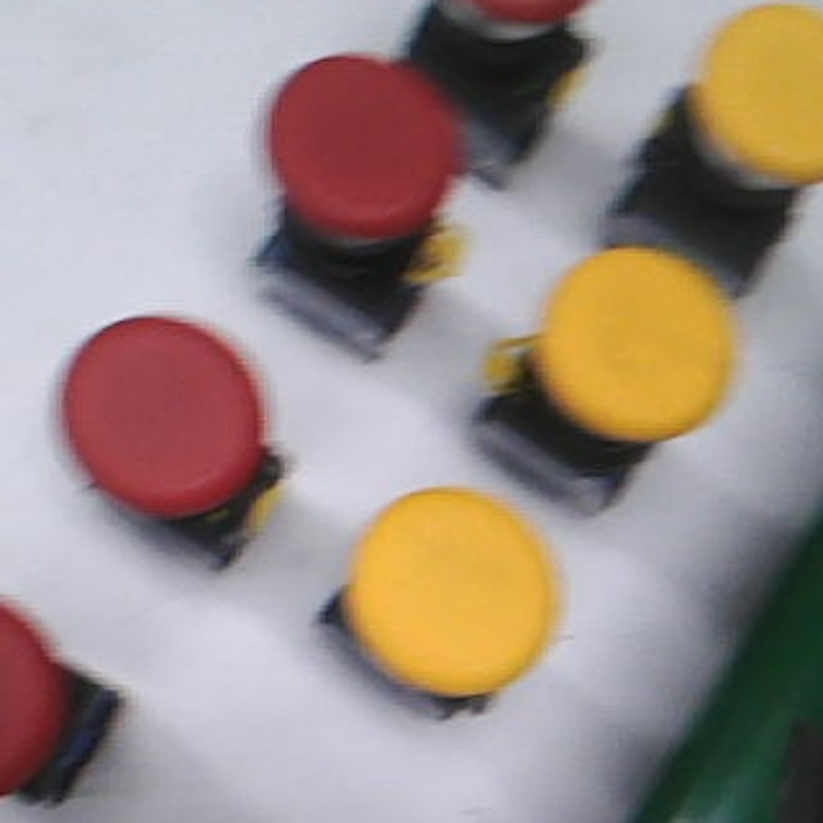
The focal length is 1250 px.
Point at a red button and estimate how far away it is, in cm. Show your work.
Location: (360, 132)
Edge pixels: (270, 148), (460, 148)
Apparent size = 460 - 270 = 190 px
Physical size ≈ 3.6 cm
Depth = focal length × physical size / apparent size = 1250 × 3.6 / 190 = 23.7 cm
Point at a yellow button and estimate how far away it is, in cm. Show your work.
Location: (452, 590)
Edge pixels: (356, 560), (553, 625)
Apparent size = √((553 - 356)² + (625 - 560)²) = 207 px
Physical size ≈ 3.7 cm
Depth = focal length × physical size / apparent size = 1250 × 3.7 / 207 = 22.3 cm
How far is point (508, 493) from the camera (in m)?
0.306
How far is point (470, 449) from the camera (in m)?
0.307
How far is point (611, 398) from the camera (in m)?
0.235
